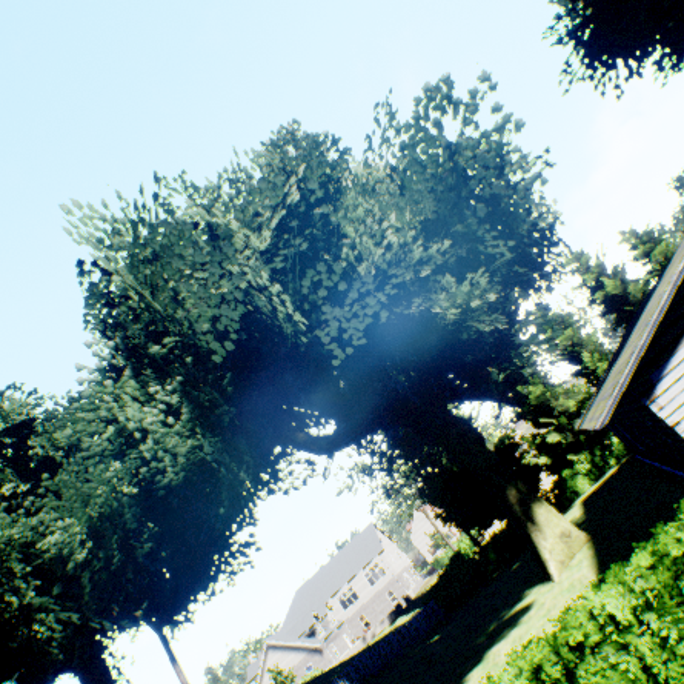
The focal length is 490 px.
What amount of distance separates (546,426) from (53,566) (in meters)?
35.3

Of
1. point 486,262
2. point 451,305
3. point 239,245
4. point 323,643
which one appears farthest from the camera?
point 323,643

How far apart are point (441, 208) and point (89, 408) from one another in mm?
15458

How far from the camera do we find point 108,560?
36054mm

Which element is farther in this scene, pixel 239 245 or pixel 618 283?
pixel 618 283

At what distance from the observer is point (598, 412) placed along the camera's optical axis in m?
12.4

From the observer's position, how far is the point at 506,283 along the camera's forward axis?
25.8 meters

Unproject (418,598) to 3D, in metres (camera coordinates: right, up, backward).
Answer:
(9.26, -30.76, -57.22)

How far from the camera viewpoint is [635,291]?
37617 mm

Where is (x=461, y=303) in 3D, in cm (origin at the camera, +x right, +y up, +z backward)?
(418, 131, -1701)

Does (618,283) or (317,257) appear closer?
(317,257)

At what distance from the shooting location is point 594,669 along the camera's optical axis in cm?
728

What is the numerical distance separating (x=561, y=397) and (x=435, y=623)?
19070 mm

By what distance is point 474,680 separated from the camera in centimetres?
1599

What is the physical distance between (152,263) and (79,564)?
93.7ft

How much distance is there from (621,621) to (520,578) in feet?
65.4

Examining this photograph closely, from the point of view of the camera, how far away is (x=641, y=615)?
8.04 m

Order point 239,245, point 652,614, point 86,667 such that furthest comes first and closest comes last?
point 86,667 > point 239,245 > point 652,614

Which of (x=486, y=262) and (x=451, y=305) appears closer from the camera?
(x=451, y=305)

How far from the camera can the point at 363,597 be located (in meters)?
65.3

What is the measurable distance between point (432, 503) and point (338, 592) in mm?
29389

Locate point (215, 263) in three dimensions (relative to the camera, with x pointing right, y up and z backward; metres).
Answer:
(-3.02, 1.87, -12.06)

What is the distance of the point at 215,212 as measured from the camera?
14.5 meters
